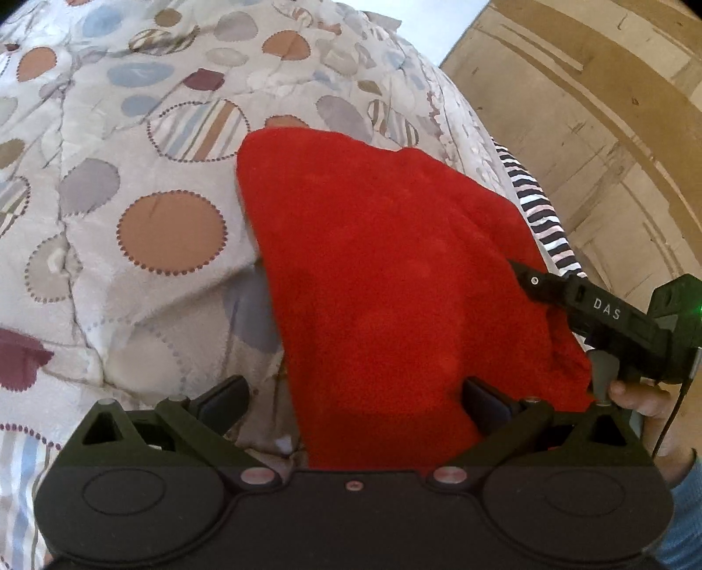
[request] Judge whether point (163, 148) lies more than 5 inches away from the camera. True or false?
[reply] True.
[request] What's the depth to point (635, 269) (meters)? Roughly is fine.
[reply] Roughly 0.59 meters.
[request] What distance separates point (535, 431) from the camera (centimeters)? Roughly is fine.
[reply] Roughly 8 centimeters.
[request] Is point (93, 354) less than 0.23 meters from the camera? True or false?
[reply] True.
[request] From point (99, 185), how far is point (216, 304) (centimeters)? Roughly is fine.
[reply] Roughly 12 centimeters.
